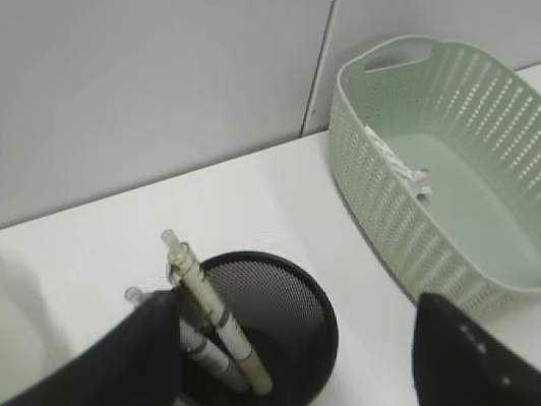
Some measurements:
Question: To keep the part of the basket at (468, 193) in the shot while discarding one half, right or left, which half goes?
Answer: Left

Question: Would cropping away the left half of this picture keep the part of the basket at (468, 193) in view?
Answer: Yes

